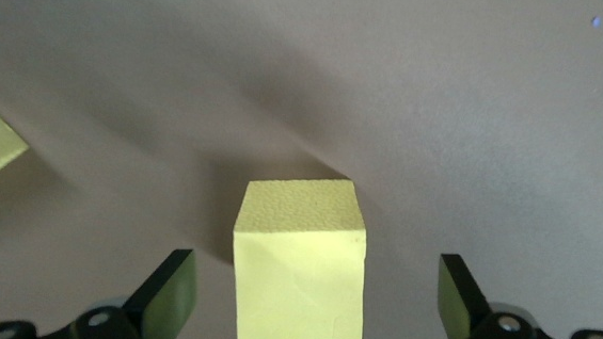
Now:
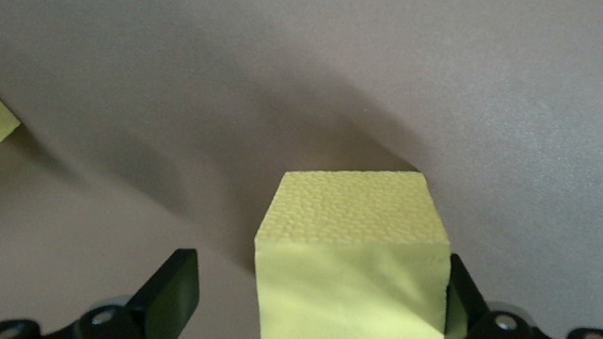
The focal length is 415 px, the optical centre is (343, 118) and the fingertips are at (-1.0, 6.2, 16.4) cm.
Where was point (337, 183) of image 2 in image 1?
[289, 190]
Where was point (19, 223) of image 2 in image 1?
[19, 231]
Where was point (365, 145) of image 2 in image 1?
[307, 157]
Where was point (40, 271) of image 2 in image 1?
[35, 275]
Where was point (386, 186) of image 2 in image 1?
[325, 191]
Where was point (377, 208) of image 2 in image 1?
[318, 207]
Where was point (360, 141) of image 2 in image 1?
[303, 153]
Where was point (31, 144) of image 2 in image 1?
[34, 163]
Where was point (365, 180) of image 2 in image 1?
[310, 187]
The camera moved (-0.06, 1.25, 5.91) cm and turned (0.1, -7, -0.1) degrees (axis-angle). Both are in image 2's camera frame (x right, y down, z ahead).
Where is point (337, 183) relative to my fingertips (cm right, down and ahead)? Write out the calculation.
Same point in image 1: (289, 190)
Lens distortion: small
With the camera's turn undone = (289, 190) rotated by (-0.1, 7, 0.1) degrees = (340, 190)
Shift in y = 190 - 183 = 7 px, too small to triangulate
Depth by eye ≈ 16.6 cm
Right of the camera = (x - centre x) · depth / focal length = (337 - 343) · 16.6 / 415 = -0.2 cm
Down from the camera = (y - centre y) · depth / focal length = (183 - 118) · 16.6 / 415 = 2.6 cm
Offset = (right, down, depth) - fingertips = (-0.2, 2.6, 16.6) - (-1.0, 6.2, 16.4) = (0.8, -3.6, 0.2) cm
If I closed now, would that point be between the fingertips? no
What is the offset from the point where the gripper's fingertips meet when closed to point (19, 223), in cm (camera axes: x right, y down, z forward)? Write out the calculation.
Same point in image 1: (19, 231)
Lens distortion: small
With the camera's turn undone = (19, 231) rotated by (-0.1, 7, 0.1) degrees = (94, 222)
Shift in x = 94 - 19 = 75 px
Pixels from centre = 94 - 343 = -249 px
Depth = (focal length · move right - pixels from centre · move ahead) / shift = (415 · (-0.06) - (-249) · 5.91) / 75 = (-24.9 - (-1471.59)) / 75 = 1446.69 / 75 = 19.3 cm
Right of the camera ≈ -15.3 cm
Down from the camera ≈ 4.9 cm
Offset = (right, down, depth) - fingertips = (-15.3, 4.9, 19.3) - (-1.0, 6.2, 16.4) = (-14.3, -1.3, 2.9) cm
If I closed now, would that point be between the fingertips? no
